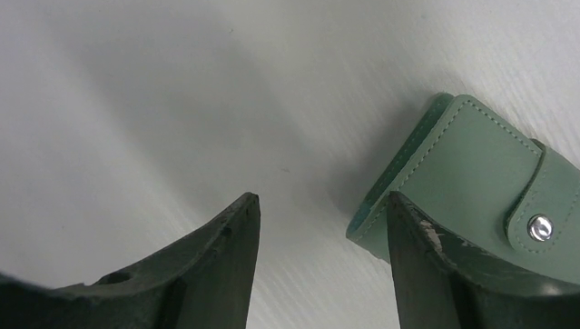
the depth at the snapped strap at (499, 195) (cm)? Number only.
15
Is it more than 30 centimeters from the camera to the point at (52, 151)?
No.
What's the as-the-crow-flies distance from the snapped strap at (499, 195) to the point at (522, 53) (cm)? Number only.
6
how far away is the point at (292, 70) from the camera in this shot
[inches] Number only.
6
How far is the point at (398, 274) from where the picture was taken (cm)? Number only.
12
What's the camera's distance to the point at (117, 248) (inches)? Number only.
7
